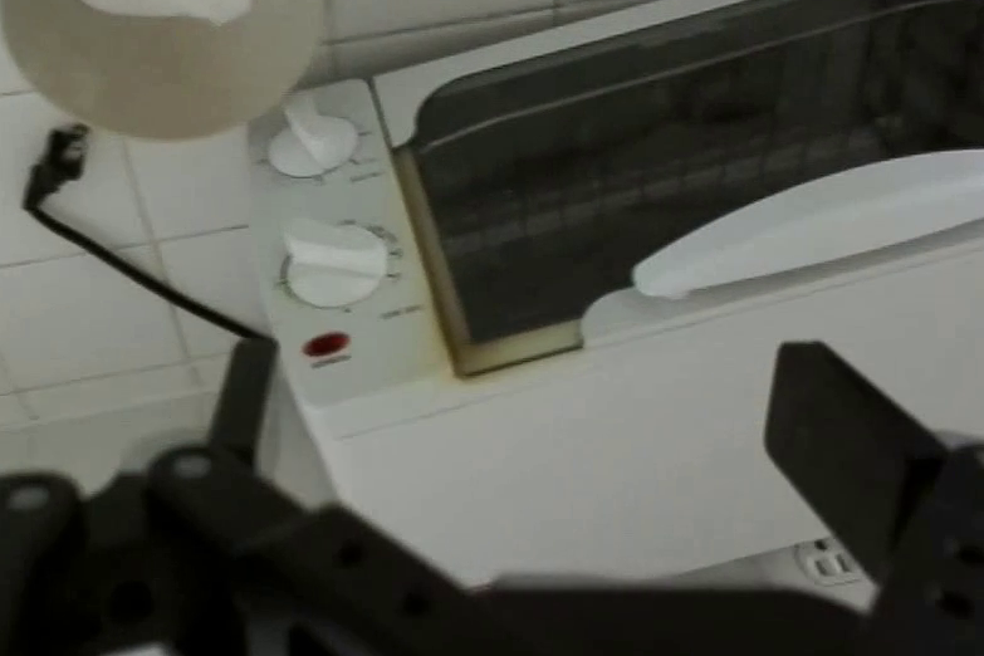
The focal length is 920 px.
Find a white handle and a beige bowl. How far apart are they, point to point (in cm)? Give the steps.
White handle: pixel (853, 223), depth ≈ 30.0 cm
Beige bowl: pixel (151, 87), depth ≈ 40.3 cm
Gap across the image ≈ 26.0 cm
Depth gap = 40.3 − 30.0 = 10.3 cm
Total distance = √(gap across the image² + depth gap²) = √(26.0² + 10.3²) = 28.0 cm
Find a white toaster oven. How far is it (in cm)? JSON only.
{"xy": [504, 470], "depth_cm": 36.8}
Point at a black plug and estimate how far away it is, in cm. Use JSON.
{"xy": [57, 162], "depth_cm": 45.8}
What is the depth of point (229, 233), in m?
0.529
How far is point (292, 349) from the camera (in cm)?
33.9
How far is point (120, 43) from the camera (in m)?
0.400
